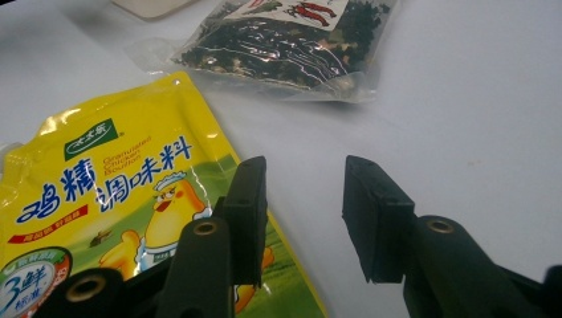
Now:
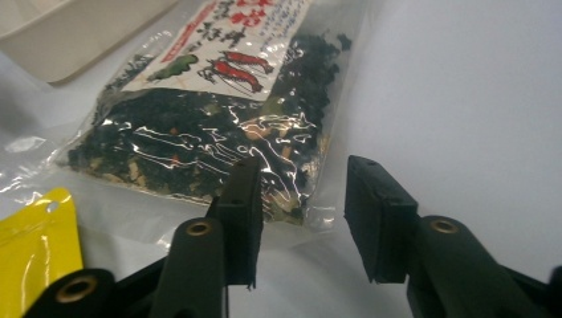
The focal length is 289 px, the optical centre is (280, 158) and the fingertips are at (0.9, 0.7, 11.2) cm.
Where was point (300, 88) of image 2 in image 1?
[355, 28]
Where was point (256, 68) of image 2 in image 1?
[324, 13]
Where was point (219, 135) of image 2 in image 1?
[300, 46]
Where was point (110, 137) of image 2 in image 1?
[220, 42]
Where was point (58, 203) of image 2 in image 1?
[182, 80]
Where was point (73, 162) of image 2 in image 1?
[186, 60]
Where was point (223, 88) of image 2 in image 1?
[302, 21]
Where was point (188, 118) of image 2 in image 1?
[278, 35]
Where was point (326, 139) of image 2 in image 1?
[371, 58]
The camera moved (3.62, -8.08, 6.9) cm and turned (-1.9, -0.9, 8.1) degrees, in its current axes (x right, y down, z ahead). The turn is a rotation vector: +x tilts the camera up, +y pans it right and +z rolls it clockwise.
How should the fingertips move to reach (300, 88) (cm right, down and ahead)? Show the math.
Match in image 1: (355, 28)
Lens distortion: small
Without the rotation = (355, 28) rotated by (1.9, 0.9, -8.1) degrees = (341, 6)
Disparity in y = 6 − 88 = -82 px
Pixels from centre = 6 − 158 = -152 px
Depth = (focal length × move down − pixels from centre × move ahead) ÷ disparity = (289 × (-8.08) − (-152) × 6.9) ÷ (-82) = (-2335.12 − (-1048.8)) ÷ (-82) = -1286.32 ÷ (-82) = 15.7 cm
Right of the camera = (x − centre x) × depth ÷ focal length = (300 − 280) × 15.7 ÷ 289 = 1.1 cm
Down from the camera = (y − centre y) × depth ÷ focal length = (88 − 158) × 15.7 ÷ 289 = -3.8 cm
From the fingertips = (right, down, depth) − fingertips = (1.1, -3.8, 15.7) − (0.9, 0.7, 11.2) = (0.2, -4.5, 4.5) cm
Would closing now pinch that exact spot? no
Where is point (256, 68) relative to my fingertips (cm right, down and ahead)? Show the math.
Match in image 1: (324, 13)
Lens distortion: small
Without the rotation = (324, 13) rotated by (1.9, 0.9, -8.1) degrees = (307, -5)
Disparity in y = -5 − 68 = -73 px
Pixels from centre = -5 − 158 = -163 px
Depth = (focal length × move down − pixels from centre × move ahead) ÷ disparity = (289 × (-8.08) − (-163) × 6.9) ÷ (-73) = (-2335.12 − (-1124.7)) ÷ (-73) = -1210.42 ÷ (-73) = 16.6 cm
Right of the camera = (x − centre x) × depth ÷ focal length = (256 − 280) × 16.6 ÷ 289 = -1.4 cm
Down from the camera = (y − centre y) × depth ÷ focal length = (68 − 158) × 16.6 ÷ 289 = -5.2 cm
From the fingertips = (right, down, depth) − fingertips = (-1.4, -5.2, 16.6) − (0.9, 0.7, 11.2) = (-2.3, -5.9, 5.4) cm
Would closing now pinch that exact spot? no
